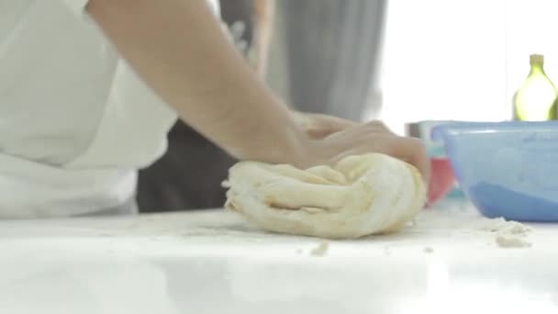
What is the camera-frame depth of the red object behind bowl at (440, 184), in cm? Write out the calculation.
Opposite edges: (434, 157), (430, 205)
Real span parallel to the image plane ≈ 5.8 cm
Span in pixels = √((434 − 430)² + (205 − 157)²) = 48 px
Focal length ≈ 1320 px
Depth = focal length × real span ÷ span in pixels = 1320 × 5.8 ÷ 48 = 159.5 cm
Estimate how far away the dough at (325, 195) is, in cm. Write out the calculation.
Opposite edges: (224, 205), (426, 191)
Real span parallel to the image plane ≈ 18.5 cm
Span in pixels = √((426 − 224)² + (205 − 191)²) = 202 px
Depth = focal length × real span ÷ span in pixels = 1320 × 18.5 ÷ 202 = 120.9 cm
